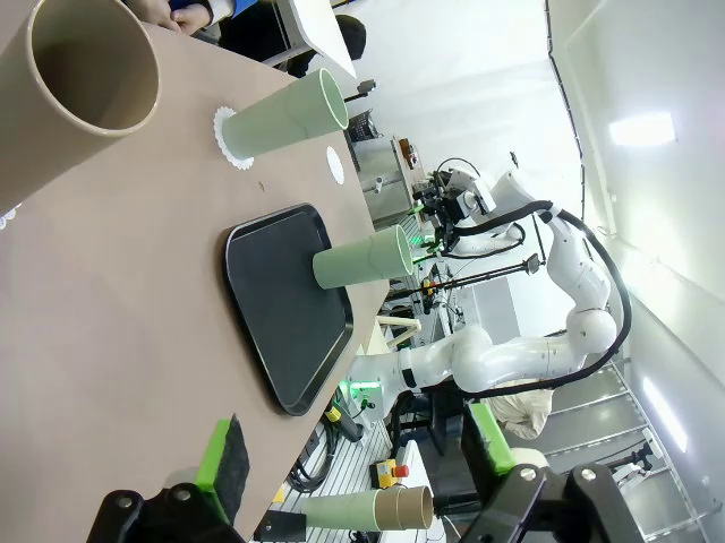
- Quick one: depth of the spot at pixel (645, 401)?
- Close to 3.158 m.
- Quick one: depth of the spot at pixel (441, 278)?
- Close to 2.633 m.
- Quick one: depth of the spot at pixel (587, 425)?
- Close to 3.236 m.
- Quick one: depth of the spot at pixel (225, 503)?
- Close to 0.096 m.
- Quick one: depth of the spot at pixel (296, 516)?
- Close to 0.676 m.
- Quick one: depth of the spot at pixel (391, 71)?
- Close to 2.759 m.
